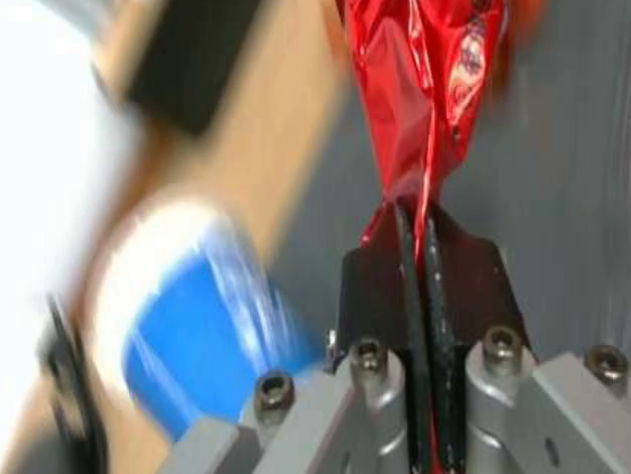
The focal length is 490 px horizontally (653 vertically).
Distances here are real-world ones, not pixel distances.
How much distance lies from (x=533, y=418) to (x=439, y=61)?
2.75 inches

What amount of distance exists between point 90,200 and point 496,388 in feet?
1.406

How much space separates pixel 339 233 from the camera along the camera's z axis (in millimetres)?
219

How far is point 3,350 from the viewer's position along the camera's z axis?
19.15 inches

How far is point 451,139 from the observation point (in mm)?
123

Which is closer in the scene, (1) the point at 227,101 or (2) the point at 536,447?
(2) the point at 536,447

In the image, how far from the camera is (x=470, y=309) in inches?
3.97

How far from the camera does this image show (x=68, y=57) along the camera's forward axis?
0.401 meters

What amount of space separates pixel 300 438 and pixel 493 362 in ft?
0.122

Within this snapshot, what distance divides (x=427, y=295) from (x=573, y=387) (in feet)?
0.131

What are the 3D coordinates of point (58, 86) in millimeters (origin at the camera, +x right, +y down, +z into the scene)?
(-202, -90, 406)

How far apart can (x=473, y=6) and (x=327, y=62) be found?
13.6cm

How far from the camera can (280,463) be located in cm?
7.6

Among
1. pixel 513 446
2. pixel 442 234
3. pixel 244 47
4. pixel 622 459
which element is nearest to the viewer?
pixel 622 459

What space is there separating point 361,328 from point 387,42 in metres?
0.058

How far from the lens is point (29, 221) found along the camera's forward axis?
440 millimetres

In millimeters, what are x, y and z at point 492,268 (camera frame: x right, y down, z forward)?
(41, 6, 109)

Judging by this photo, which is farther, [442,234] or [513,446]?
[442,234]

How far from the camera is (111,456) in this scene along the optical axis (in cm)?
34.1

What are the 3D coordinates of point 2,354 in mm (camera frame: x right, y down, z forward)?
(-286, 80, 488)

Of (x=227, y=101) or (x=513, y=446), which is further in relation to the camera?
(x=227, y=101)

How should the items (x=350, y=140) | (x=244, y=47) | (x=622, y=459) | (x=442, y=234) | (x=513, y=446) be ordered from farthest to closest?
(x=244, y=47), (x=350, y=140), (x=442, y=234), (x=513, y=446), (x=622, y=459)

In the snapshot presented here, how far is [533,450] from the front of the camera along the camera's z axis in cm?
8.1
